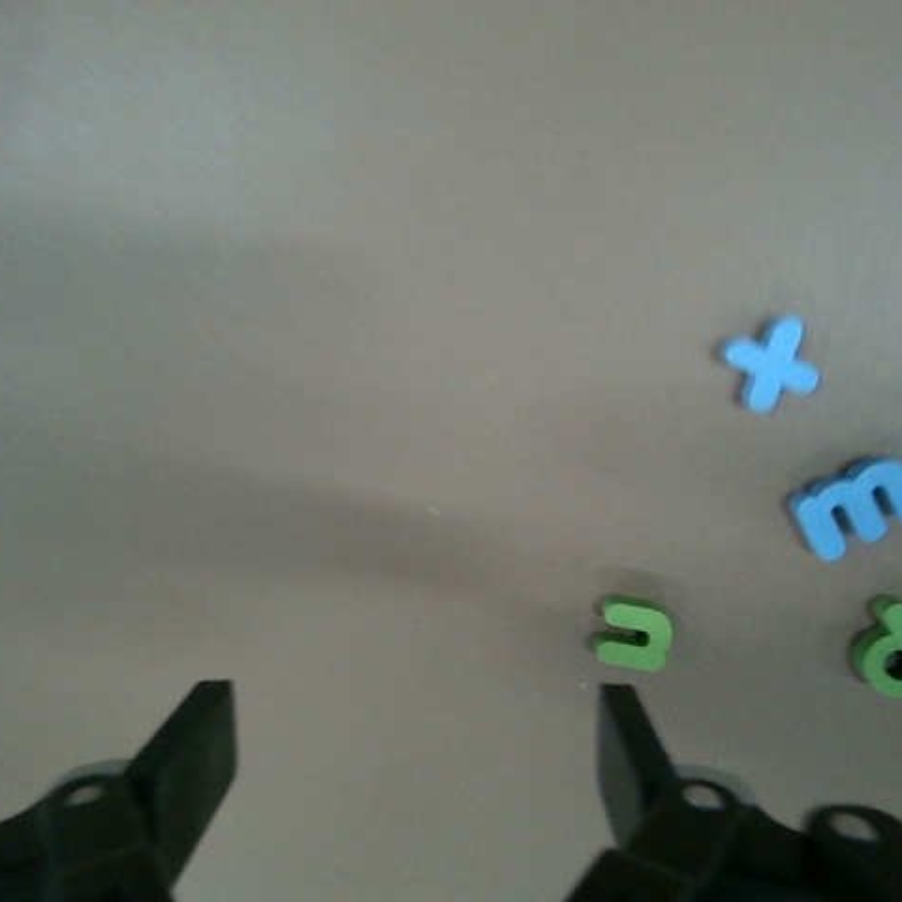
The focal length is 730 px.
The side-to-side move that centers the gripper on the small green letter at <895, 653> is 0.161 m right.
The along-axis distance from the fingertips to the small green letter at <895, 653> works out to 0.086 m.
